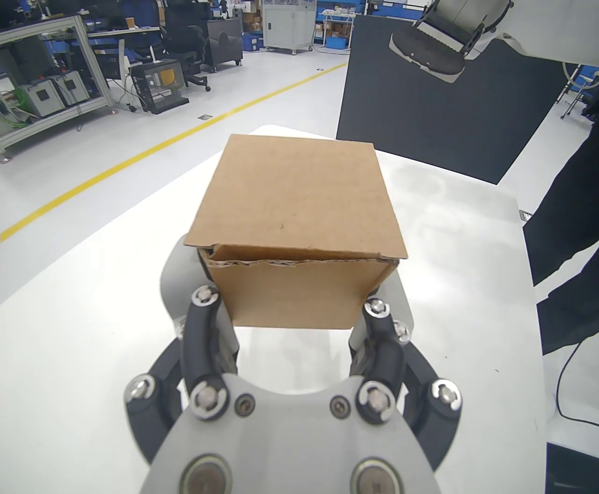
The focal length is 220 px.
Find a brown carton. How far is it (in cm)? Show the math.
Pixel: (294, 230)
Edges: (190, 228), (401, 237)
Size in pixels = √((401 − 190)² + (237 − 228)²) = 211 px
Actual size ≈ 8.3 cm
Depth = focal length × actual size / size in pixels = 220 × 8.3 / 211 = 8.7 cm
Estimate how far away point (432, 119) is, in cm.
85.4
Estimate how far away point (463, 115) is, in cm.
79.4
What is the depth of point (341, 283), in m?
0.10
